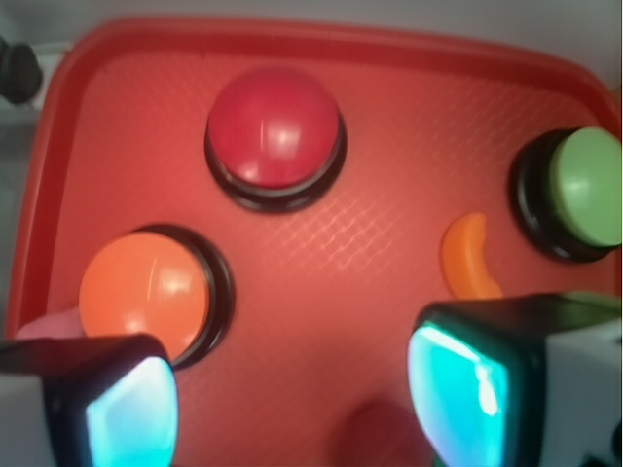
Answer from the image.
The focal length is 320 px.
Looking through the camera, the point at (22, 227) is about 186 millimetres away.
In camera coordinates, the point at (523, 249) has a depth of 195 millimetres.
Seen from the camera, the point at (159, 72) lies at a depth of 212 millimetres.
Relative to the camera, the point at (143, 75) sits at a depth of 211 millimetres.
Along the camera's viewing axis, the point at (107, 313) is 159 millimetres out.
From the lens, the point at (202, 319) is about 162 millimetres away.
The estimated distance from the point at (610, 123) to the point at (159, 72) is 324 millimetres.
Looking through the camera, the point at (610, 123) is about 206 millimetres away.
